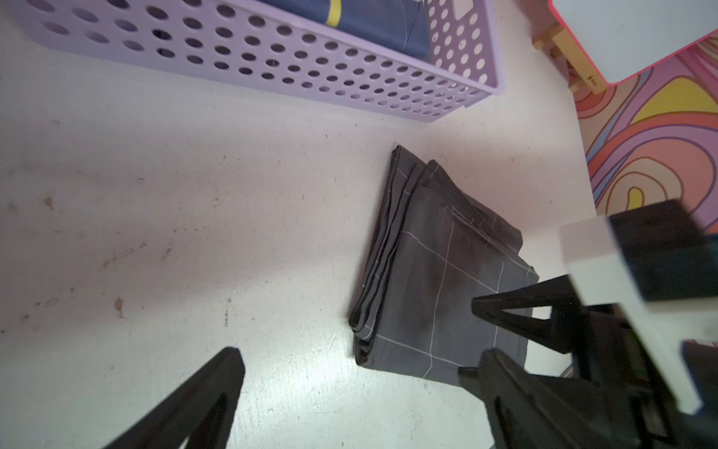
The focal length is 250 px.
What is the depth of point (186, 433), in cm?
7.0
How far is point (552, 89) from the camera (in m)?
0.499
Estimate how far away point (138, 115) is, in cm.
15.8
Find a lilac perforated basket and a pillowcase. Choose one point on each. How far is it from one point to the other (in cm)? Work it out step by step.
Lilac perforated basket: at (272, 58), depth ≈ 16.1 cm
Pillowcase: at (438, 272), depth ≈ 27.1 cm
Offset across the image ≈ 20.6 cm
Depth offset = 27.1 - 16.1 = 11.0 cm
Distance = √(offset across the image² + depth offset²) = √(20.6² + 11.0²) = 23.4 cm
